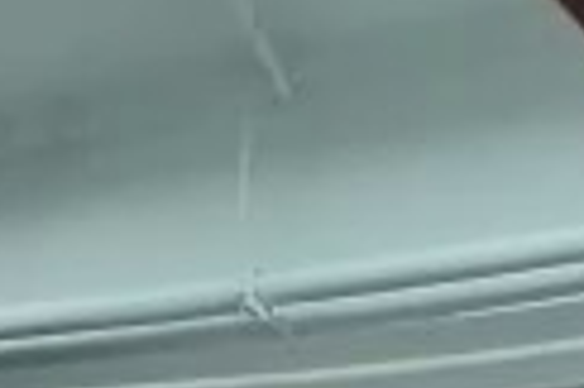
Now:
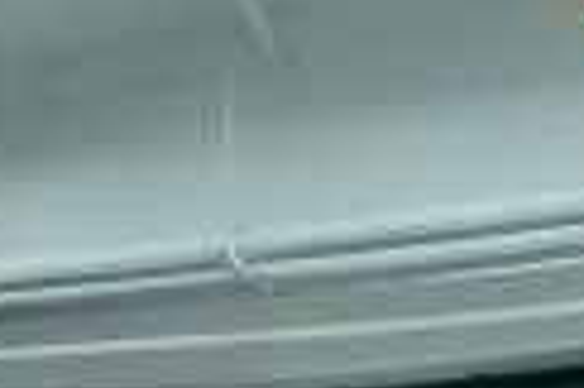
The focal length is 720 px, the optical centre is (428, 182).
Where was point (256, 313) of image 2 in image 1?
[275, 355]
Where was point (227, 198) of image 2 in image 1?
[244, 240]
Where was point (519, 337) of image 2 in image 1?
[541, 374]
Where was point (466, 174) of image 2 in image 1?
[483, 211]
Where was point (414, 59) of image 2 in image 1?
[427, 97]
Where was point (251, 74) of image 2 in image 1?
[265, 115]
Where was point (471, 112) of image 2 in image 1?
[486, 148]
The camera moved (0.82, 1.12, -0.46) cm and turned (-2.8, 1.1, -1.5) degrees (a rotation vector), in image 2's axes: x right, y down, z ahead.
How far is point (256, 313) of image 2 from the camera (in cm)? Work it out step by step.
Same point in image 1: (275, 355)
Lens distortion: small
Corrected for the turn = (275, 355) rotated by (2.8, -1.1, 1.5) degrees = (258, 315)
Shift in x = 258 − 256 = 2 px, too small to triangulate
Estimated depth ≈ 234.6 cm
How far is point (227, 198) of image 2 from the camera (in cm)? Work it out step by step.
Same point in image 1: (244, 240)
Lens distortion: small
Corrected for the turn = (244, 240) rotated by (2.8, -1.1, 1.5) degrees = (229, 200)
Shift in x = 229 − 227 = 2 px, too small to triangulate
Estimated depth ≈ 249.8 cm
